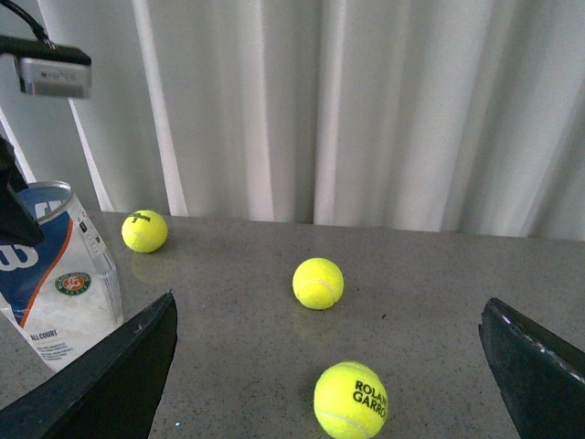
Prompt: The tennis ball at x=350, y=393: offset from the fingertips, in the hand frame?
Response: 0.041 metres to the right; 0.209 metres down; 0.118 metres forward.

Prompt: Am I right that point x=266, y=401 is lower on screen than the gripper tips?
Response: Yes.

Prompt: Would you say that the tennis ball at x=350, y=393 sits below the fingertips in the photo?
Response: Yes.

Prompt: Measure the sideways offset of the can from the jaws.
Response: 0.198 metres to the left.

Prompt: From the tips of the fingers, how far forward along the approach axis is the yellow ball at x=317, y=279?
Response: 0.286 metres.

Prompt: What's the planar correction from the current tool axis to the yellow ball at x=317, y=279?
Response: 0.022 metres to the right; 0.220 metres down.

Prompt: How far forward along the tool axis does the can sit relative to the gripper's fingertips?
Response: 0.152 metres.

